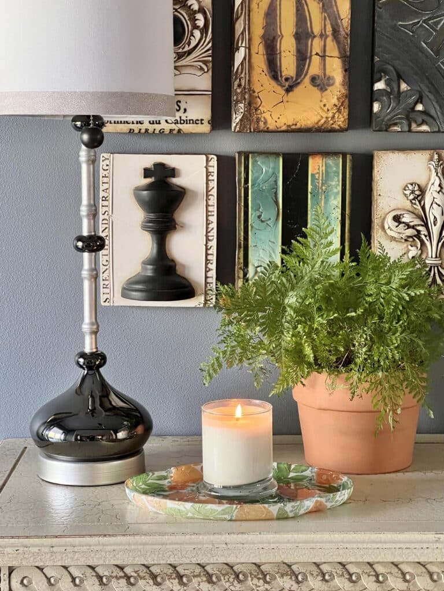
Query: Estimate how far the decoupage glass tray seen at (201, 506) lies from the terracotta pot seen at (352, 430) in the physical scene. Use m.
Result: Best guess: 0.23 m.
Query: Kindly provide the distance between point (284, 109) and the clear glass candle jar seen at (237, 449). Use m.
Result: It's about 0.49 m.
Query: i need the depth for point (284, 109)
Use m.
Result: Approximately 1.54 m.
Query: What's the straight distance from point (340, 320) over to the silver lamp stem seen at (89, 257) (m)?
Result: 0.32 m or so.
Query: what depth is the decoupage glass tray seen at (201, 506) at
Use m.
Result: Approximately 1.27 m.
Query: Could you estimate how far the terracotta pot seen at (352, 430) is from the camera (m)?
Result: About 1.39 m.
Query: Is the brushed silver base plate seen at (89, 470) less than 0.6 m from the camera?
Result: No
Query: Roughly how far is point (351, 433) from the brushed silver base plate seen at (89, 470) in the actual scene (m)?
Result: Roughly 0.32 m.
